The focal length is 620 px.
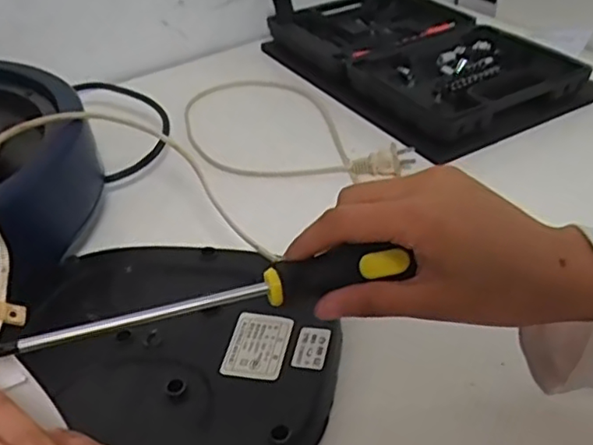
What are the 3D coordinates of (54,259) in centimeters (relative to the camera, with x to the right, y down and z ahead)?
(-17.0, 2.6, 44.9)

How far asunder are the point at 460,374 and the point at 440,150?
25.2 centimetres

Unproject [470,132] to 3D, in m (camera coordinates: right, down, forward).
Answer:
(0.162, -0.084, 0.570)

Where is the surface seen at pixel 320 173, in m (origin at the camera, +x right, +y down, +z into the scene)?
(0.022, -0.044, 0.555)

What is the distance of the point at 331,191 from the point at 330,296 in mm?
260

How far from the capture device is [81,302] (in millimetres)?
421

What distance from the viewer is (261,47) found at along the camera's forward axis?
791 millimetres

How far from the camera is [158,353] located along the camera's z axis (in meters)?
0.383

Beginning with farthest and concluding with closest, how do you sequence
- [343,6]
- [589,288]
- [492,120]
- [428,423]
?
1. [343,6]
2. [492,120]
3. [428,423]
4. [589,288]

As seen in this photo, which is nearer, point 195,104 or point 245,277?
point 245,277

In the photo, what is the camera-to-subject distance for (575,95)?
626 millimetres

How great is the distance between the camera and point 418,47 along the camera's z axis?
676 mm

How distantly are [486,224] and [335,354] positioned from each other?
0.134m

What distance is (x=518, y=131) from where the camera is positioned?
59.0 cm

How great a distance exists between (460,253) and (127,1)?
1.935ft

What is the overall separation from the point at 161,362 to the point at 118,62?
1.588 ft

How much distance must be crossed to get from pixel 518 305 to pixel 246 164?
350mm

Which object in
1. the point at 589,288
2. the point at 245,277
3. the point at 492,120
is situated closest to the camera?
the point at 589,288

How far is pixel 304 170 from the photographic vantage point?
56.0 cm

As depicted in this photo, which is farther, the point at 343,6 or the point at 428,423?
the point at 343,6

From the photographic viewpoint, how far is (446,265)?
0.272m

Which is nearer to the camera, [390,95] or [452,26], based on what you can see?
[390,95]

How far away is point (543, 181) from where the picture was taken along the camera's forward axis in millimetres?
610
